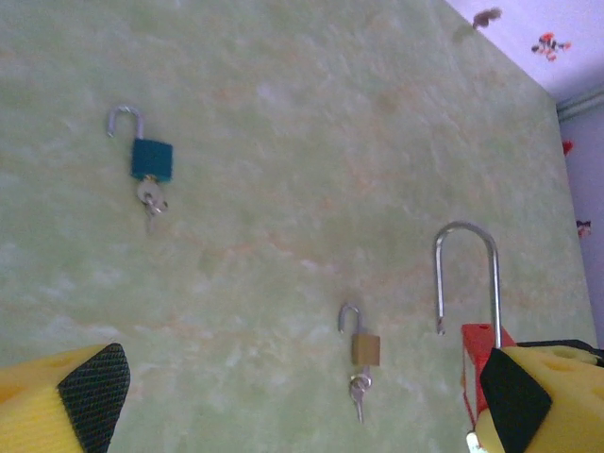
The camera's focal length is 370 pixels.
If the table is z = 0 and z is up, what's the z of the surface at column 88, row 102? 0.0 cm
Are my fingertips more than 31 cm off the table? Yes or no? no
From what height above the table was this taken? 24.3 cm
